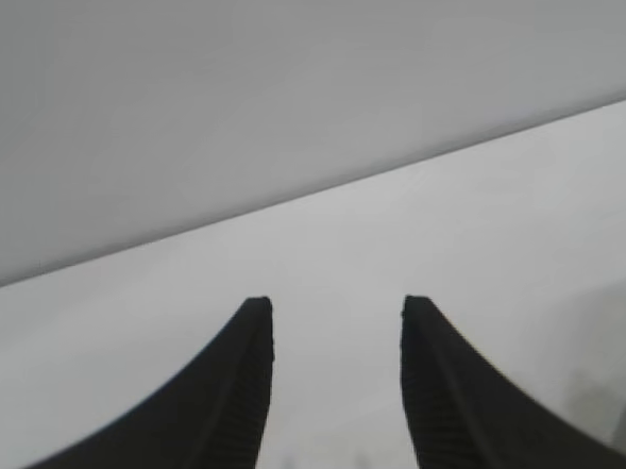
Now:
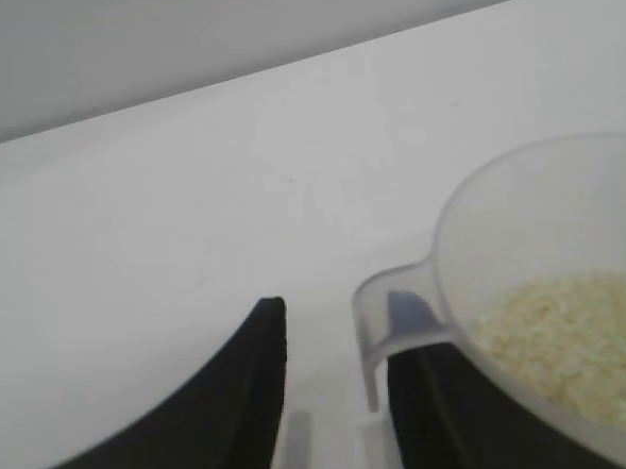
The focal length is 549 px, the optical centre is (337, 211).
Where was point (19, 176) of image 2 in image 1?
out of view
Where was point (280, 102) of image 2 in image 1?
[225, 271]
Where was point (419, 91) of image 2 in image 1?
[341, 269]
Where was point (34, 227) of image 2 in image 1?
[21, 414]
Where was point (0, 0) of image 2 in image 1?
out of view
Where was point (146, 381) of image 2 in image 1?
out of view
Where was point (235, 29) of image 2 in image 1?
[180, 196]
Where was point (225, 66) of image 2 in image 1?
[172, 221]
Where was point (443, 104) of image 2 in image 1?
[361, 287]
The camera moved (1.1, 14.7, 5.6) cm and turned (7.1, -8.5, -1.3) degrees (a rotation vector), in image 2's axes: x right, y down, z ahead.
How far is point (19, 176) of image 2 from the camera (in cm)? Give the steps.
In image 1: out of view, so can't triangulate
Depth: about 30.8 cm
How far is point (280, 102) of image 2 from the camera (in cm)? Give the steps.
In image 1: (225, 271)
Lens distortion: small
Without the rotation = (225, 271) rotated by (-7.1, 8.5, 1.3) degrees = (304, 338)
Parallax in y = 338 - 102 = 236 px
Pixels from centre = 338 - 211 = 127 px
Depth = (focal length * move down - pixels from centre * move ahead) / parallax = (549 * 14.7 - 127 * 5.6) / 236 = (8070.3 - 711.2) / 236 = 7359.1 / 236 = 31.2 cm
